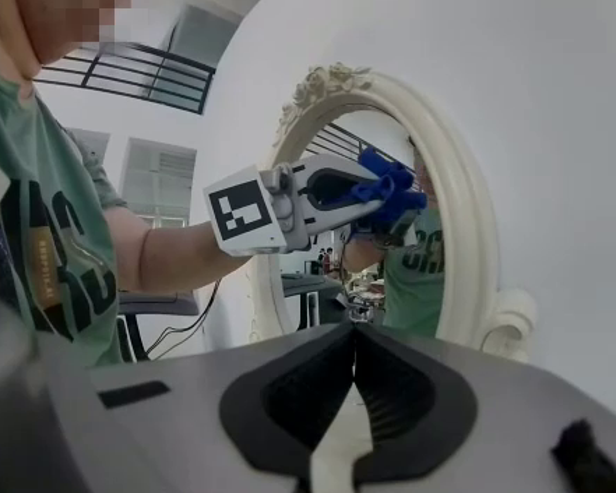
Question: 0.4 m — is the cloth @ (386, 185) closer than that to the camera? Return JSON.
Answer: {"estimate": true}

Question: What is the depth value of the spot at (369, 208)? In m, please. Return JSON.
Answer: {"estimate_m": 0.237}

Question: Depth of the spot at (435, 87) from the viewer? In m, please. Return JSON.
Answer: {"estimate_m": 0.181}

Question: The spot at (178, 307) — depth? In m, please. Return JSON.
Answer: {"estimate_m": 0.816}

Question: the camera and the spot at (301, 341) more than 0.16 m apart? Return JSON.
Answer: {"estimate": false}

